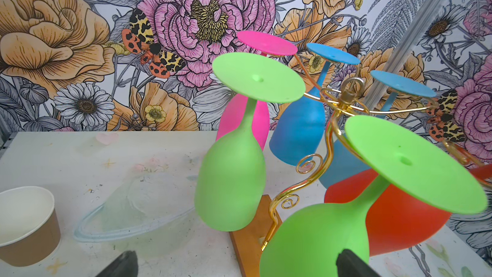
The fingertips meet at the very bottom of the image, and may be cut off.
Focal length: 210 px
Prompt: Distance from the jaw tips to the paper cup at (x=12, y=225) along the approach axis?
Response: About 172 mm

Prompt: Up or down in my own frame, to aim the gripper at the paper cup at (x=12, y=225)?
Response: Down

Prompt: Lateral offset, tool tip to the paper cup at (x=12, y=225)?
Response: Left by 340 mm

